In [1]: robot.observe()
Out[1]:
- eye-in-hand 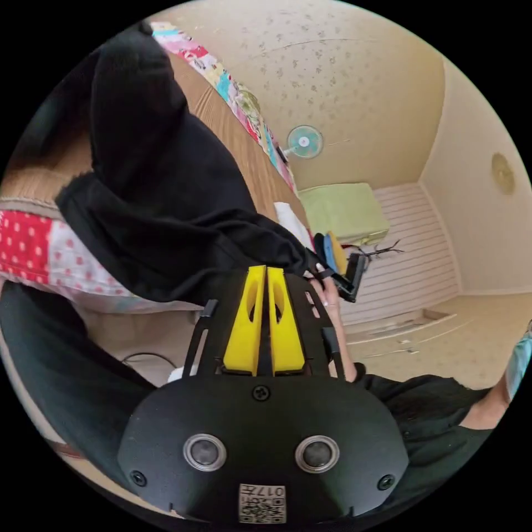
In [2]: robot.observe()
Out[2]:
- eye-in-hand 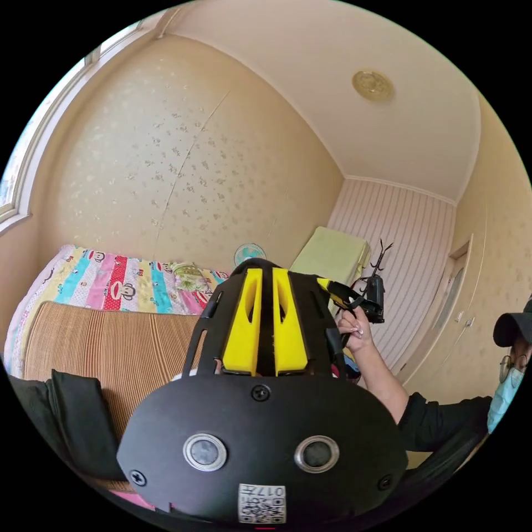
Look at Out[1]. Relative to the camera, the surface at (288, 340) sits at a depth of 7.2 centimetres.
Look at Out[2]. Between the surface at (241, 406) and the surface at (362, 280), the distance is 260.3 centimetres.
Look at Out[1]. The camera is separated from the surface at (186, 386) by 4.5 centimetres.
